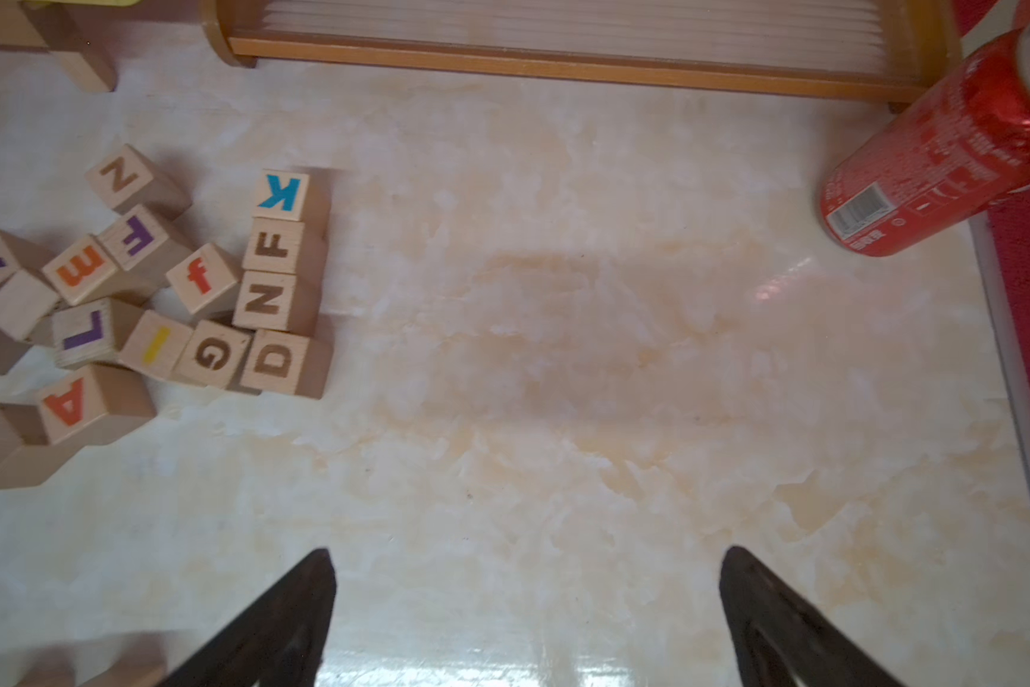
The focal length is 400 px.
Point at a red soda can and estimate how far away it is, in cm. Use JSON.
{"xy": [884, 202], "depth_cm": 23.1}
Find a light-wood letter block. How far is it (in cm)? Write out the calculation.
Position in the image: (126, 180)
Edge pixels: (117, 212), (156, 167)
Span in pixels = sqrt((156 - 117)^2 + (212 - 167)^2) = 60 px
Physical span: about 3.3 cm
Depth = focal length * physical span / span in pixels = 400 * 3.3 / 60 = 22.0 cm
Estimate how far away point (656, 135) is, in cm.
28.9
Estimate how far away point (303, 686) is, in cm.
8.4
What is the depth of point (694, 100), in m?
0.296
